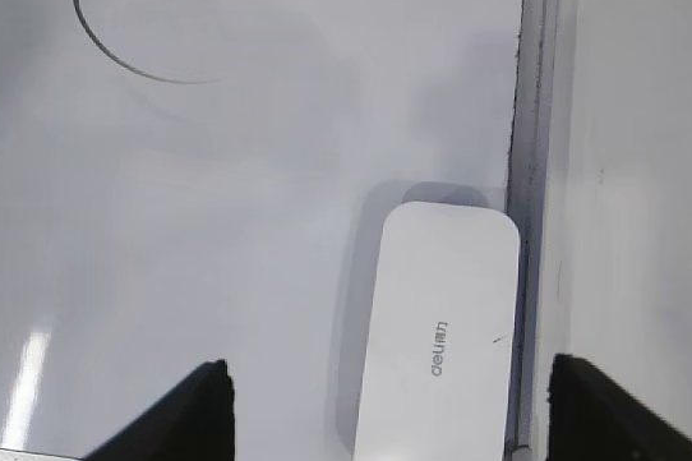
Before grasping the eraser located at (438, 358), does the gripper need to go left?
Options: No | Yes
No
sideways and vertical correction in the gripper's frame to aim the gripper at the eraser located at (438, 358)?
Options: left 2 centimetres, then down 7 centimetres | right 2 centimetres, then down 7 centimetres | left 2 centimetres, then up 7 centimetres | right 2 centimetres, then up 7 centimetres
right 2 centimetres, then down 7 centimetres
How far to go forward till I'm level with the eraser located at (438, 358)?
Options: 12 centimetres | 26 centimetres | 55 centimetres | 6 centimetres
12 centimetres
